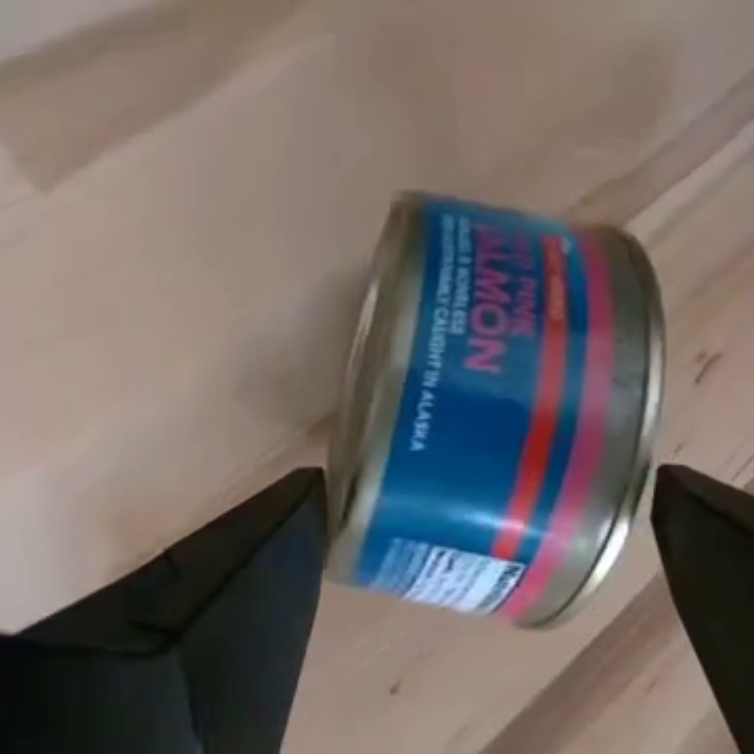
**Question:** What's the left-right, up-down, front-back correction to get the jaws on the blue-labelled can? (in centimetres) Just the number. Positive means right and down and forward.
**Answer:** (+0.0, -1.2, +0.5)

